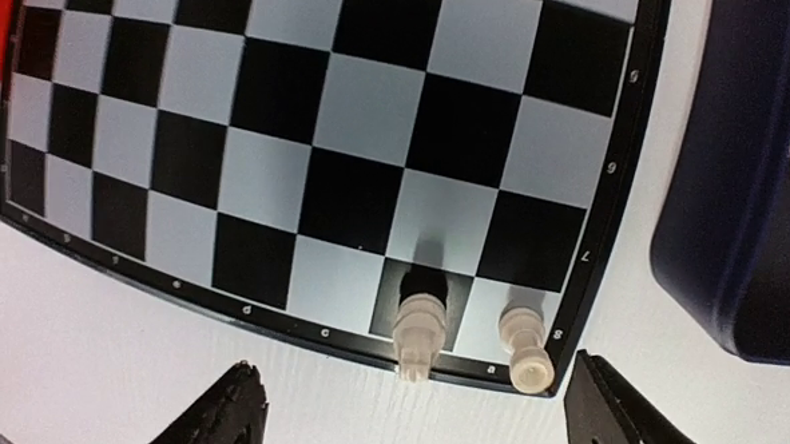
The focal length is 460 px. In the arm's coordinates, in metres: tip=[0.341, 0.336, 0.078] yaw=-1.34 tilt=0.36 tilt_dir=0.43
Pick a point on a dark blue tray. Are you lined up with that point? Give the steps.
Dark blue tray: at (753, 249)
Spot straight below the gripper: (424, 311)
Offset right in the picture ≈ 0.094 m
Offset up in the picture ≈ 0.023 m
Picture right, in the arm's axes = (cos(yaw), sin(yaw)) = (cos(-1.34), sin(-1.34)) = (0.229, -0.973)
Picture up, in the arm's axes = (-sin(yaw), cos(yaw)) = (0.973, 0.229)
Move = offset right × picture right + offset up × picture up = 0.094 × (0.229, -0.973) + 0.023 × (0.973, 0.229) = (0.044, -0.086) m
Goal = tip + move = (0.341, 0.336) + (0.044, -0.086) = (0.385, 0.250) m
Distance to move = √(0.044² + (-0.086)²) = 0.097 m
Lined up (within 0.02 m)? 0.097 ≥ 0.02, so no
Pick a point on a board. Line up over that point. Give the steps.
Board: at (316, 67)
Spot straight below the gripper: (424, 311)
Offset right in the picture ≈ -0.036 m
Offset up in the picture ≈ 0.074 m
Picture right, in the arm's axes = (cos(yaw), sin(yaw)) = (cos(-1.34), sin(-1.34)) = (0.229, -0.973)
Picture up, in the arm's axes = (-sin(yaw), cos(yaw)) = (0.973, 0.229)
Move = offset right × picture right + offset up × picture up = -0.036 × (0.229, -0.973) + 0.074 × (0.973, 0.229) = (0.064, 0.052) m
Goal = tip + move = (0.341, 0.336) + (0.064, 0.052) = (0.405, 0.388) m
Distance to move = √(0.064² + 0.052²) = 0.082 m
Lined up to begin with (within 0.02 m)? 0.082 ≥ 0.02, so no
